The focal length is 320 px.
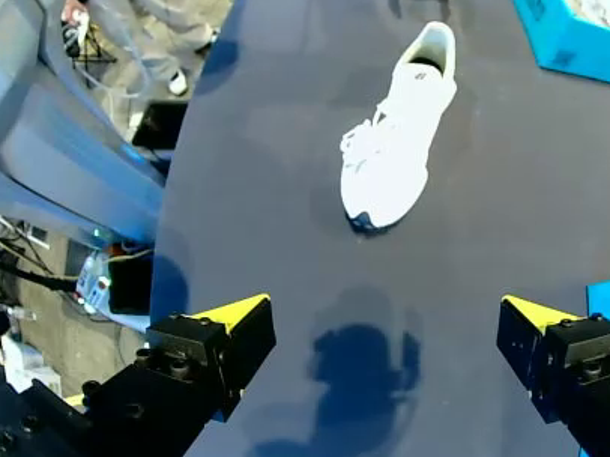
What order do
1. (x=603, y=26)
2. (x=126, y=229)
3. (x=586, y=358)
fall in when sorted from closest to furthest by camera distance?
(x=586, y=358) → (x=603, y=26) → (x=126, y=229)

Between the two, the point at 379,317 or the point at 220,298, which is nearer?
the point at 379,317

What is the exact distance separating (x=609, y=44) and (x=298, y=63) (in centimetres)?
57.5

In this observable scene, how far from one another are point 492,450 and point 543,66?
25.86 inches

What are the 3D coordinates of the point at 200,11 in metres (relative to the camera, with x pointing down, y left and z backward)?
(-1.415, 0.828, -1.735)

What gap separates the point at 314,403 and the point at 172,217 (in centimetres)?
33.1

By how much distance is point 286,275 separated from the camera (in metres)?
0.412

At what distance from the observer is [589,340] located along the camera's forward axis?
2.14 inches

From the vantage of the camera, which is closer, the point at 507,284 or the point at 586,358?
the point at 586,358

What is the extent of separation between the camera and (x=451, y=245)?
1.240 feet

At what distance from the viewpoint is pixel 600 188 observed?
0.340 m

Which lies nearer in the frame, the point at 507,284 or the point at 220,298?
the point at 507,284

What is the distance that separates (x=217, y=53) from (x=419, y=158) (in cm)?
44.9

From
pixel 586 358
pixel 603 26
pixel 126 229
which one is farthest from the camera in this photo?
pixel 126 229

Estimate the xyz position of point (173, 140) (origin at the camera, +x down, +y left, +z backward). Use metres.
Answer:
(-0.291, 0.489, -1.046)

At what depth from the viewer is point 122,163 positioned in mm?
684

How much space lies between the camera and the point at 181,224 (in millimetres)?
459

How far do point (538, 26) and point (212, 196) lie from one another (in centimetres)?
65.5

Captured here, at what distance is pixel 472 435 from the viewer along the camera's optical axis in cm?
31.4

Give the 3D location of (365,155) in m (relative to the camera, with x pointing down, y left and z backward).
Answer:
(-0.083, -0.069, -0.350)

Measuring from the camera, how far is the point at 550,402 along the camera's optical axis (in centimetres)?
6.0

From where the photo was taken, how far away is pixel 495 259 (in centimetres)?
36.1

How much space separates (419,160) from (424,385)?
0.935ft
